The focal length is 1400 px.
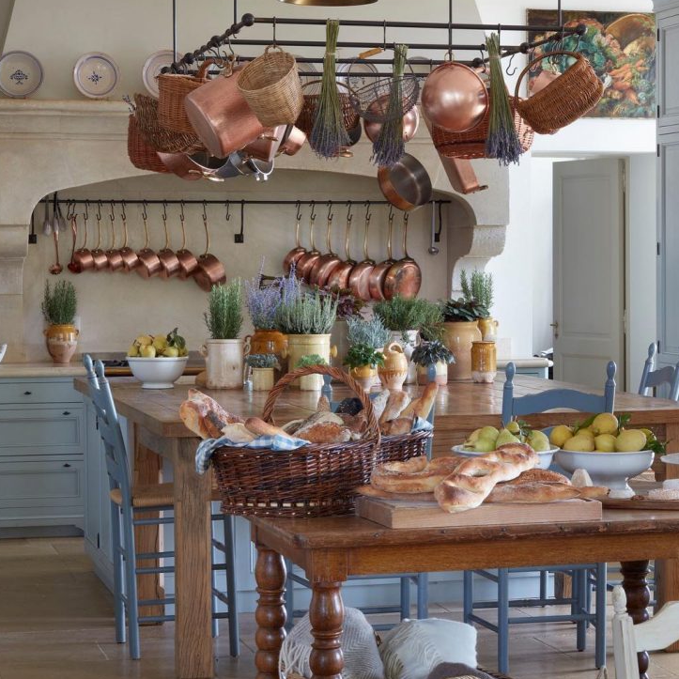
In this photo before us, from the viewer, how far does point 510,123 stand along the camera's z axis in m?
4.06

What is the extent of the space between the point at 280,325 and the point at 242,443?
2.89 metres

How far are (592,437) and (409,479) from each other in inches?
21.8

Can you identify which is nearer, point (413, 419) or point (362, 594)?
point (413, 419)

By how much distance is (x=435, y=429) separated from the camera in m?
4.66

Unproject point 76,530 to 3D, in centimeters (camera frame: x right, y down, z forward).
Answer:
(-135, 98, 719)

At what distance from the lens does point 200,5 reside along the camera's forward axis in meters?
7.49

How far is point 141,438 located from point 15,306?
2606 millimetres

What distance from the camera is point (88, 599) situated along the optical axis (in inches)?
225

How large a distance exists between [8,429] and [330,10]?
9.34 ft

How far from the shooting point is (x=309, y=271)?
799cm

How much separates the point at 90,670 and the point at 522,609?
1728mm

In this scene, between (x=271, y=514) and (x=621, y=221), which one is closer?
(x=271, y=514)

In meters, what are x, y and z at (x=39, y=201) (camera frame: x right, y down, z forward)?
(-1.63, -0.75, 7.62)

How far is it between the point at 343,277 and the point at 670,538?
206 inches

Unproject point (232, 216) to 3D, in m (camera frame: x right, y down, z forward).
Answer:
(-0.61, -0.70, 8.00)

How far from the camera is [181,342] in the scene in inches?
228

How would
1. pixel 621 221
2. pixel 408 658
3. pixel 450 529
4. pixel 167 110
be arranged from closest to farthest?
pixel 450 529 → pixel 408 658 → pixel 167 110 → pixel 621 221

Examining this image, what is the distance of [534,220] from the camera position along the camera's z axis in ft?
36.6

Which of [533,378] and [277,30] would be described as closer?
[533,378]

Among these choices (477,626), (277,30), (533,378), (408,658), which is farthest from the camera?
(277,30)

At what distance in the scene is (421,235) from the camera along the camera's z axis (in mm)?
8291

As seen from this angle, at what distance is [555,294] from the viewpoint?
379 inches
